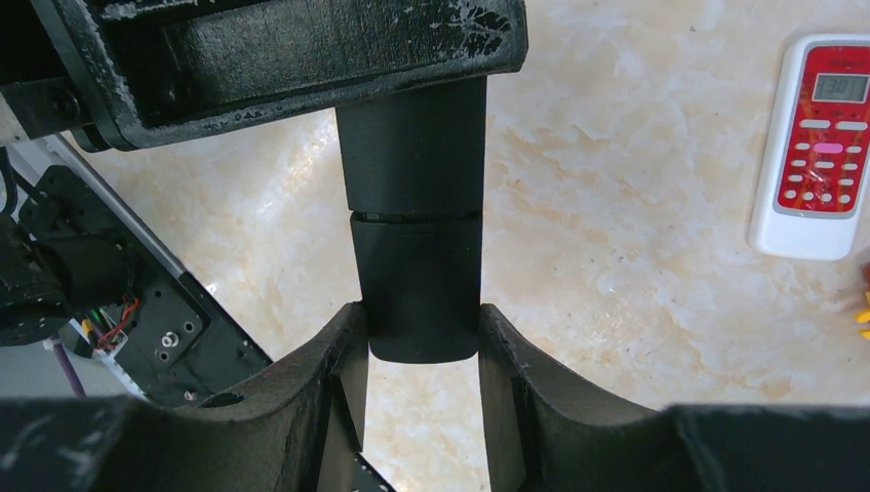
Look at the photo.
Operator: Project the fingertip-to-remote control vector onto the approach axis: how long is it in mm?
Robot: 134
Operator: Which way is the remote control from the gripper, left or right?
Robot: right
